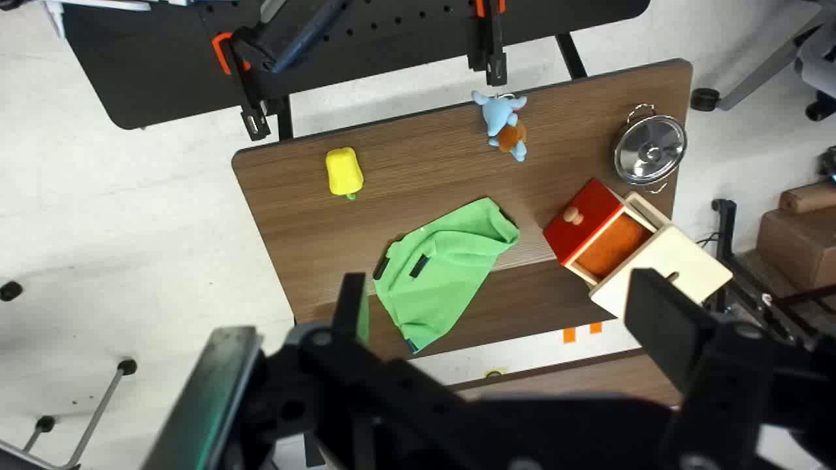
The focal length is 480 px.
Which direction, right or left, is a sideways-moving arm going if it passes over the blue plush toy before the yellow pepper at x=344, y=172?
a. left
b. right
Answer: a.
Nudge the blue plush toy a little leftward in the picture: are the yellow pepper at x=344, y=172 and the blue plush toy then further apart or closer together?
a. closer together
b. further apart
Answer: a.
